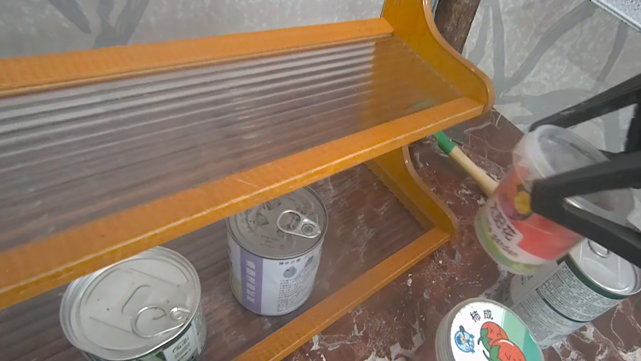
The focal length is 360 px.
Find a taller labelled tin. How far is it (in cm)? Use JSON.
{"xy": [276, 234], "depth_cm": 25.9}
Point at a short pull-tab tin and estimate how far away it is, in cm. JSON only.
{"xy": [308, 230], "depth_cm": 26.8}
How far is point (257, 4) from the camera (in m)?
0.534
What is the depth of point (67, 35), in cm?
40.7
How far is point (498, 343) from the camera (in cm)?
26.9
